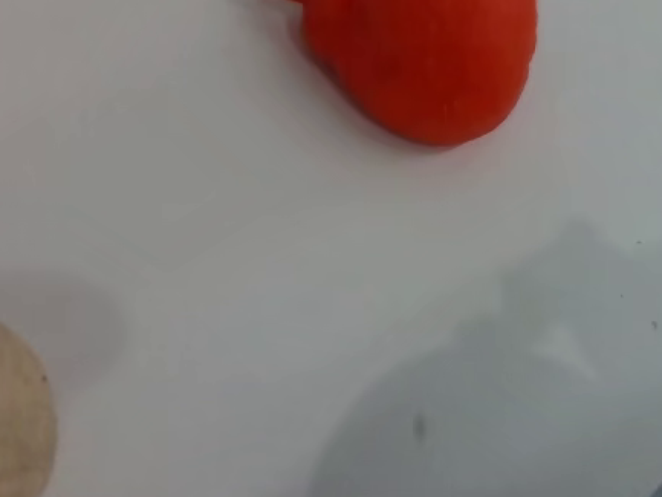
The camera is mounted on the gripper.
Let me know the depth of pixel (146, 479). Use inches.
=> 10.1
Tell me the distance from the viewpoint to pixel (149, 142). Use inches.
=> 12.1
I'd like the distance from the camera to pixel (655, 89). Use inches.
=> 15.9
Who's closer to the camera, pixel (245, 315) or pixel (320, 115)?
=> pixel (245, 315)
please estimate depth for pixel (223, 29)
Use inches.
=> 13.4
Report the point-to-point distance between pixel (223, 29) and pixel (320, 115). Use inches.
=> 1.8
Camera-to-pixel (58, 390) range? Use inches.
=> 10.3
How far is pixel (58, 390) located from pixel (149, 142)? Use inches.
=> 3.5
